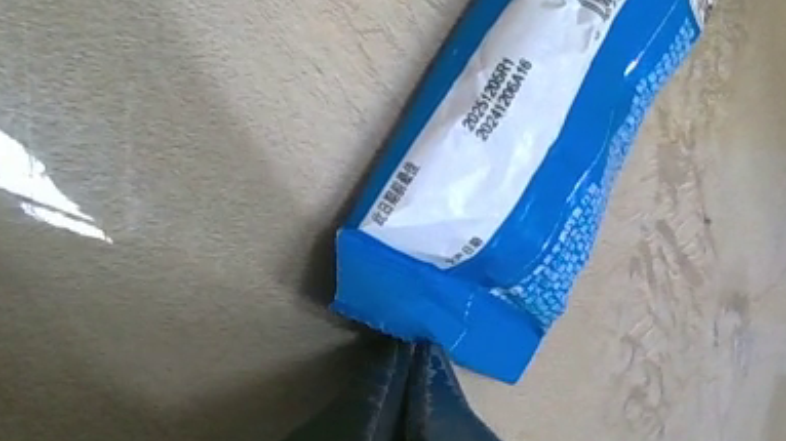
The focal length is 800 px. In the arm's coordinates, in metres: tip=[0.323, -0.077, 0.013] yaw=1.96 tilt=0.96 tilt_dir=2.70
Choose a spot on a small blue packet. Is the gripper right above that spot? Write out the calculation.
Small blue packet: at (466, 241)
Going straight down, the gripper lands at: (391, 352)
Offset right in the image ≈ 0.004 m
Offset up in the image ≈ 0.024 m
Image right, in the arm's axes = (cos(yaw), sin(yaw)) = (cos(1.96), sin(1.96)) = (-0.379, 0.925)
Image up, in the arm's axes = (-sin(yaw), cos(yaw)) = (-0.925, -0.379)
Move = offset right × image right + offset up × image up = 0.004 × (-0.379, 0.925) + 0.024 × (-0.925, -0.379) = (-0.024, -0.005) m
New position = tip + move = (0.323, -0.077) + (-0.024, -0.005) = (0.299, -0.082) m
Distance to move = √((-0.024)² + (-0.005)²) = 0.025 m
Lined up (within 0.02 m)? 0.025 ≥ 0.02, so no
